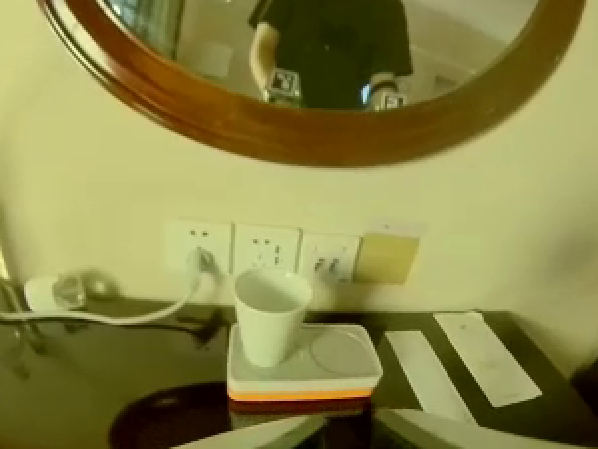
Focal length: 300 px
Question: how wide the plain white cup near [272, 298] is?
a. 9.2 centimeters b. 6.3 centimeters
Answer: b.

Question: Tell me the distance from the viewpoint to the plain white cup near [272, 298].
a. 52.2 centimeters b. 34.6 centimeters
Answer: b.

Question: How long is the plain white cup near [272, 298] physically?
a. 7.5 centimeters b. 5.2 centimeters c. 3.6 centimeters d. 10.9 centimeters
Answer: d.

